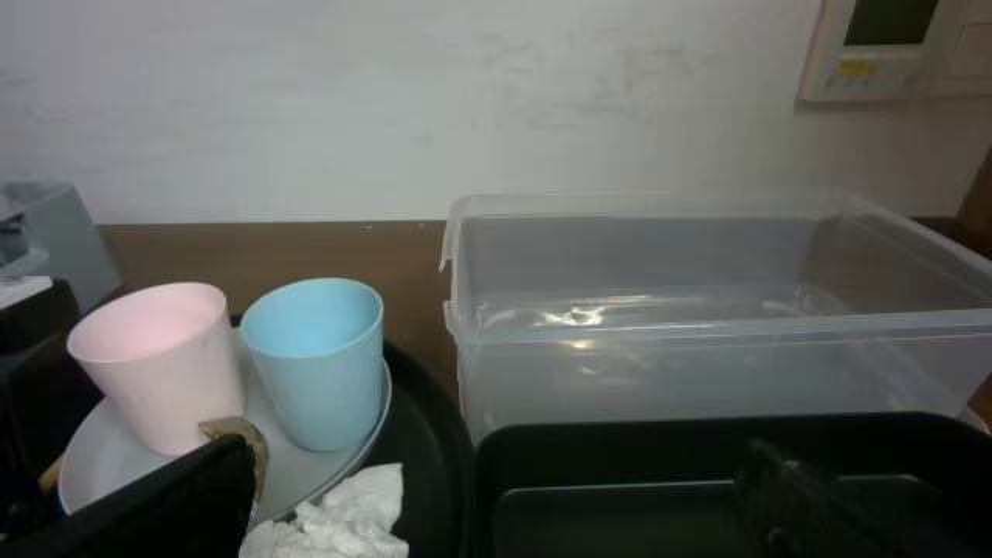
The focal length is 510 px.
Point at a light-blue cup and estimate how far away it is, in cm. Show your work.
Position in the image: (312, 324)
Endpoints: (296, 282), (363, 436)
Span in pixels = √((363 − 296)² + (436 − 282)²) = 168 px
Real span ≈ 10.2 cm
Depth = focal length × real span / span in pixels = 510 × 10.2 / 168 = 31.0 cm
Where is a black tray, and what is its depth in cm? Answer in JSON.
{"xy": [591, 489], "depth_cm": 28.7}
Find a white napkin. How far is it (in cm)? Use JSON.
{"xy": [338, 529], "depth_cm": 23.1}
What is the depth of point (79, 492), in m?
0.271
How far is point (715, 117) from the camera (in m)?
0.571
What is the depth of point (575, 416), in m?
0.281
